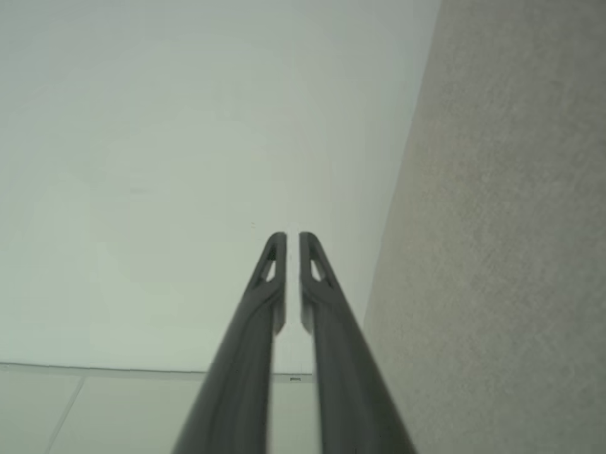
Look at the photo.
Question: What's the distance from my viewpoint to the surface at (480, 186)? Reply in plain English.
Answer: It's 22.1 centimeters away.

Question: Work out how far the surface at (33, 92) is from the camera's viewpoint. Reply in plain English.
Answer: I'd estimate 53.1 centimeters.

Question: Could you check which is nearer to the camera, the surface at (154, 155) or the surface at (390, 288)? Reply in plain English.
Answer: Looks like the surface at (390, 288).

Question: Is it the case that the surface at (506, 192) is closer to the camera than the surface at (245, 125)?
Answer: yep

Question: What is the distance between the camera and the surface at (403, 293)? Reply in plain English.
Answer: The surface at (403, 293) sits about 37.3 centimeters away.

